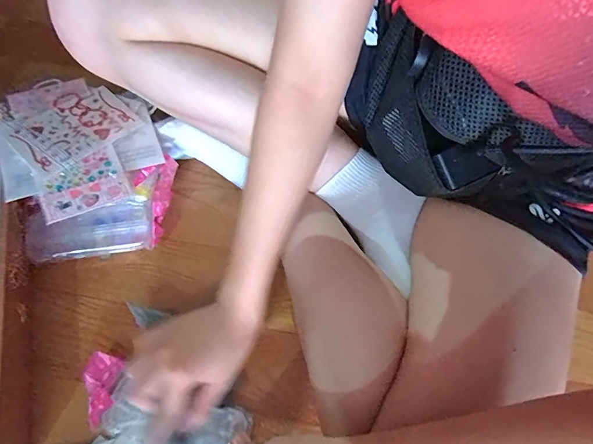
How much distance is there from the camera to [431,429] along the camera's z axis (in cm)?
24.9

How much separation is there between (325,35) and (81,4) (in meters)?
0.233

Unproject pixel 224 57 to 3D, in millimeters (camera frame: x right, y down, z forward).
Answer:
(-69, -158, 387)

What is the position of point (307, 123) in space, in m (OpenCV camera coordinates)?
(0.009, -0.080, 0.326)

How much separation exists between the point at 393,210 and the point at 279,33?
213 millimetres

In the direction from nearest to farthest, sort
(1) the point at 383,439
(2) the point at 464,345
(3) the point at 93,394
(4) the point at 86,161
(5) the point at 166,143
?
(1) the point at 383,439
(2) the point at 464,345
(3) the point at 93,394
(4) the point at 86,161
(5) the point at 166,143

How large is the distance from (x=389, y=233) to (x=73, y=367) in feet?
1.123

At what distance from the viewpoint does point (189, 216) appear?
487mm

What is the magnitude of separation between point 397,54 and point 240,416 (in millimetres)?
381

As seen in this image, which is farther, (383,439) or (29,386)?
(29,386)

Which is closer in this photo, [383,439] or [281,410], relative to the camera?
[383,439]

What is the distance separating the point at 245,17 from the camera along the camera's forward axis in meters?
0.385

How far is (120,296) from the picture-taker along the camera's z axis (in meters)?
0.433

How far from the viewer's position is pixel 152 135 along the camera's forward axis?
0.448 metres

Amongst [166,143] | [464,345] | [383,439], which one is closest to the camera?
[383,439]

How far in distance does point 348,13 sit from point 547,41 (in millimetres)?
118

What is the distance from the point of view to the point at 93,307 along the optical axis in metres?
0.425

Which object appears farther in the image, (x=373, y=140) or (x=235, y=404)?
(x=373, y=140)

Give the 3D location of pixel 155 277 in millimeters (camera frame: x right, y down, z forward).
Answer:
(-157, 62, 448)

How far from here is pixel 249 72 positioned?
0.400 metres

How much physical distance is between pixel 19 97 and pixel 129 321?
274mm

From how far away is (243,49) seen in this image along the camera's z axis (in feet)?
1.288

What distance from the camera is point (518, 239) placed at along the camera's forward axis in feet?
1.171
